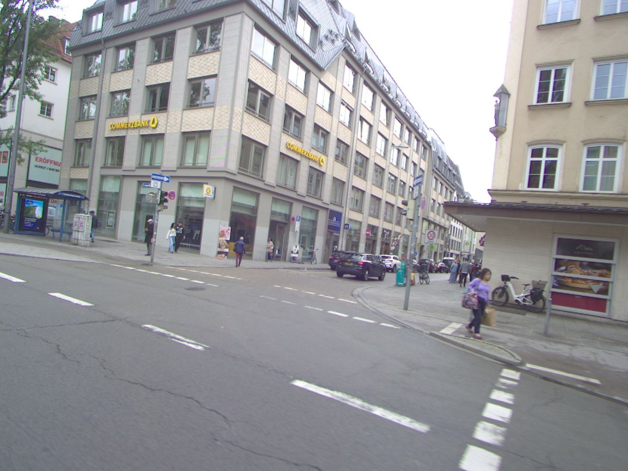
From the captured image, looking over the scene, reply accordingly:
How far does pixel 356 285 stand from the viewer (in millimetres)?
17932

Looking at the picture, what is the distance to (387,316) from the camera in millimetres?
10053

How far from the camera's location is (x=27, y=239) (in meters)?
19.8

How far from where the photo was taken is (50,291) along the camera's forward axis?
776cm

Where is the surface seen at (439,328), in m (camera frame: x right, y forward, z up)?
(2.97, 9.13, -2.11)

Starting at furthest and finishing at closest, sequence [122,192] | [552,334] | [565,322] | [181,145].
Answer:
[122,192] → [181,145] → [565,322] → [552,334]

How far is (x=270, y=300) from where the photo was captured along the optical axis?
10.2m

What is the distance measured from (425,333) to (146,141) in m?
25.5

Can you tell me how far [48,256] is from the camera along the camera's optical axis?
45.5 feet

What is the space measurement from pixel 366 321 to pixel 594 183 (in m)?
11.3

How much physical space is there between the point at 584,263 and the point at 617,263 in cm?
94

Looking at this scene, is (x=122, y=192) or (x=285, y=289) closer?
(x=285, y=289)

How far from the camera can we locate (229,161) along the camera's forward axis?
75.6 feet

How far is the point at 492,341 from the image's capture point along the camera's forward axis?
8.32 m

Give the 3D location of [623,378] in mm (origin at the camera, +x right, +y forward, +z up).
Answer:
(5232, 6546, -2335)

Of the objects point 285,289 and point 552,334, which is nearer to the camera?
point 552,334

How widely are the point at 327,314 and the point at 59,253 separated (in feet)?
40.5

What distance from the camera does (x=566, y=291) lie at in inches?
556

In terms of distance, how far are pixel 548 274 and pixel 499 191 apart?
3.44 metres

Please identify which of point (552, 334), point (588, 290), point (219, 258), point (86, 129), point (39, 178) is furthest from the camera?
point (39, 178)

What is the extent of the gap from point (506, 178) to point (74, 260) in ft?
54.5

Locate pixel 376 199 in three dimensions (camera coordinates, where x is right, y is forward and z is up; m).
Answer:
(7.00, 43.77, 3.88)

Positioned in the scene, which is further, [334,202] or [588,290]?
[334,202]
